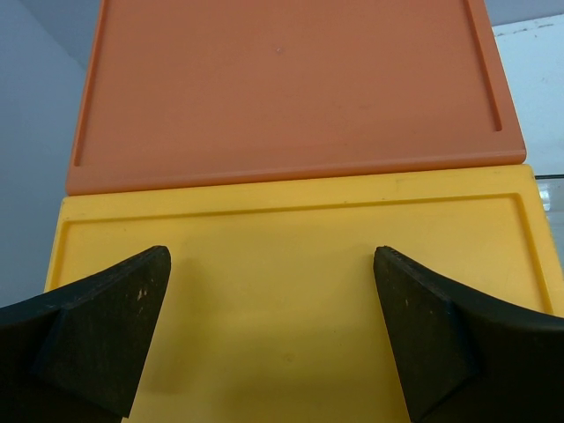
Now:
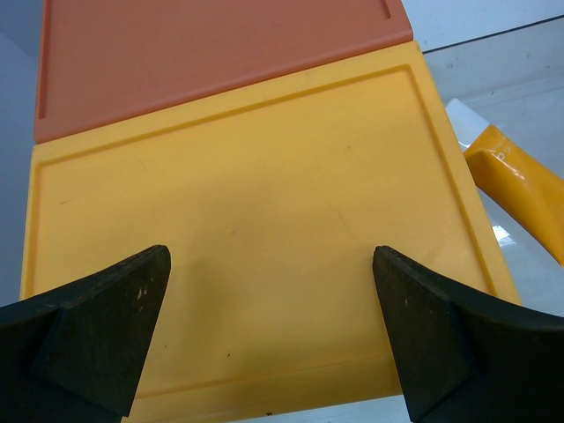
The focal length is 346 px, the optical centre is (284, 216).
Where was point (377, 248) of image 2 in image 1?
on the gripper
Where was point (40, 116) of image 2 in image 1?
[76, 163]
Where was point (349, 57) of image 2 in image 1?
[446, 167]
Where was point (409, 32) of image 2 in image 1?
[522, 152]
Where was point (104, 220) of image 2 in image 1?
hidden
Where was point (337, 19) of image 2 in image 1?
[438, 118]
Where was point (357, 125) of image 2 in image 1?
[449, 257]
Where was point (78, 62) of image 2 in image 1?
[127, 104]
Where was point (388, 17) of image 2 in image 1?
[498, 129]
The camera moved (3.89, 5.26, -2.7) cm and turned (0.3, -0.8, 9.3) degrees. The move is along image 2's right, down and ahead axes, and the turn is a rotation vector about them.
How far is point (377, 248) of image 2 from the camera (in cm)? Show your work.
In image 1: it moves with the camera, so can't triangulate
Estimated depth ≈ 14.7 cm
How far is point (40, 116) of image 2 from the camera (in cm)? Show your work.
In image 1: (76, 163)
Lens distortion: small
With the camera's turn undone = (76, 163) rotated by (-0.3, 0.8, -9.3) degrees = (77, 199)
Disparity in y = 199 − 116 = 83 px
Pixels from centre = 199 − 216 = -17 px
Depth = (focal length × move down − pixels from centre × move ahead) ÷ disparity = (346 × 5.26 − (-17) × (-2.7)) ÷ 83 = (1819.96 − 45.9) ÷ 83 = 1774.06 ÷ 83 = 21.4 cm
